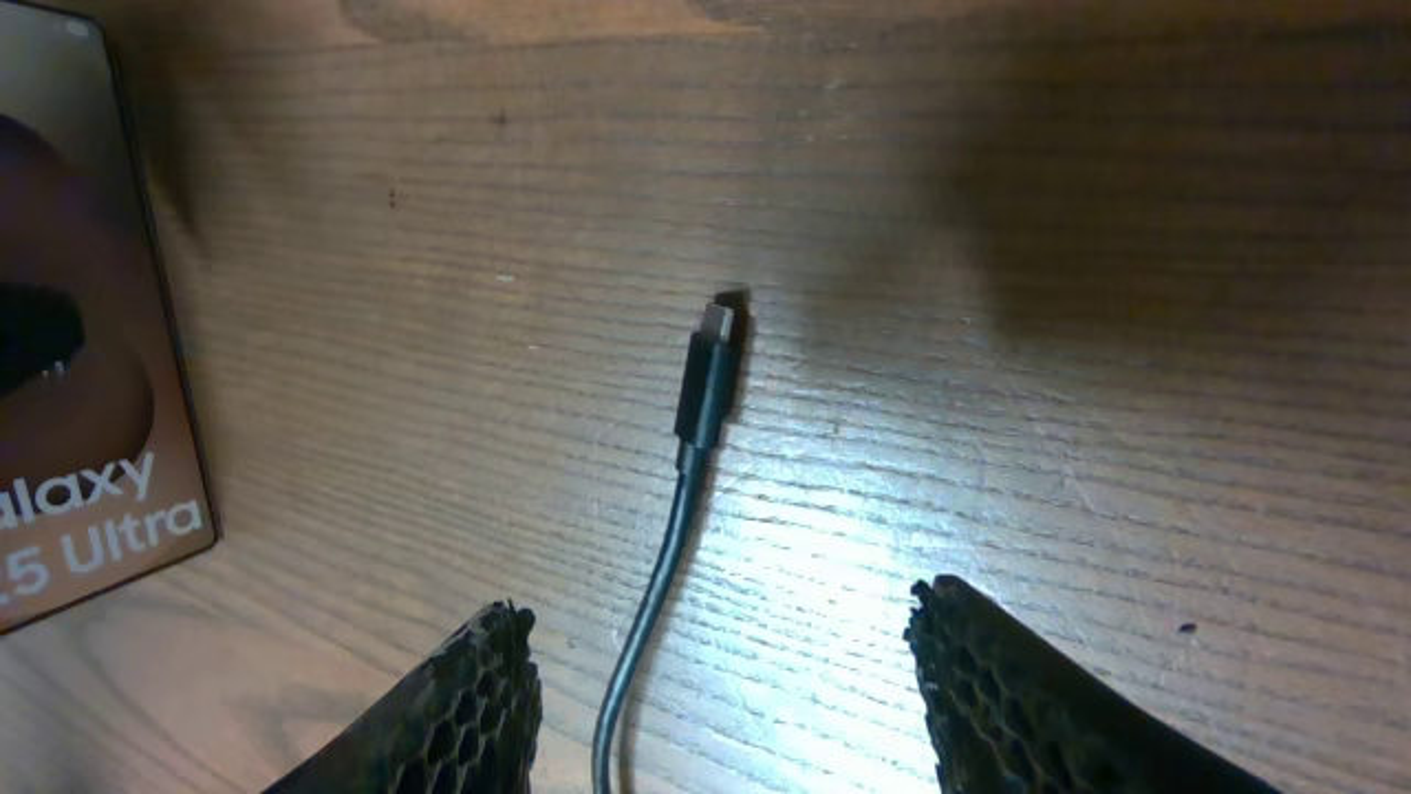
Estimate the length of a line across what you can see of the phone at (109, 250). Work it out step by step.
Real size ~ 15.5 cm
Edge pixels: (109, 49), (109, 587)
Apparent size = 587 - 49 = 538 px
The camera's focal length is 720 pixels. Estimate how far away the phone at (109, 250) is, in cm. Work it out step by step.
Depth = focal length * real size / apparent size = 720 * 15.5 / 538 = 20.7 cm
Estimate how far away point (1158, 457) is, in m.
0.123
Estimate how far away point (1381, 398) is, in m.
0.109
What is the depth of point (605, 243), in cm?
15.6
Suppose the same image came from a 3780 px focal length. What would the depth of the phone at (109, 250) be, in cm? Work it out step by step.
Depth = focal length * real size / apparent size = 3780 * 15.5 / 538 = 108.9 cm
